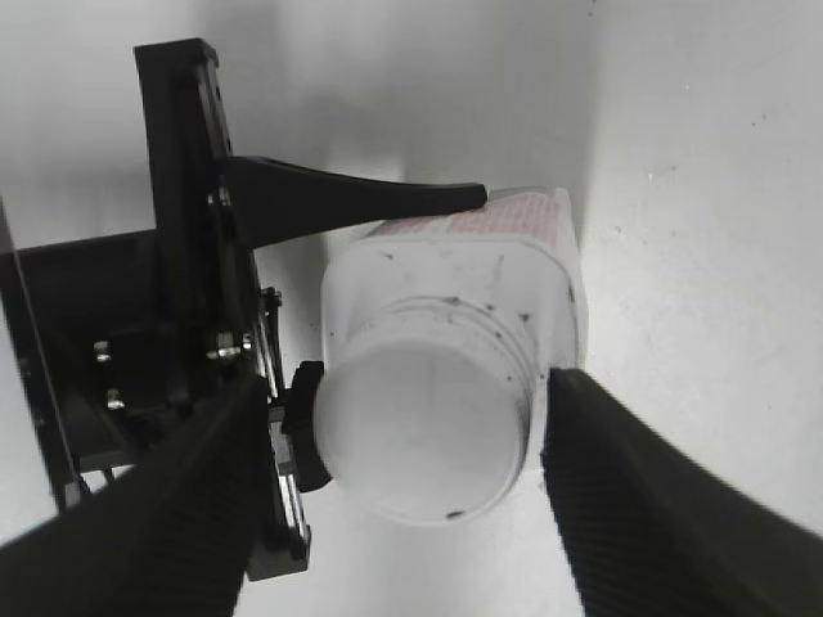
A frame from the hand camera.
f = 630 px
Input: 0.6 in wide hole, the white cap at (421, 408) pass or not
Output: No.
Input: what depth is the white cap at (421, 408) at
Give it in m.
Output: 0.115 m.
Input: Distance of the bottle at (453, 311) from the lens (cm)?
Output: 12.5 cm.
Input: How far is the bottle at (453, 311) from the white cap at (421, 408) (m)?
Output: 0.021 m.
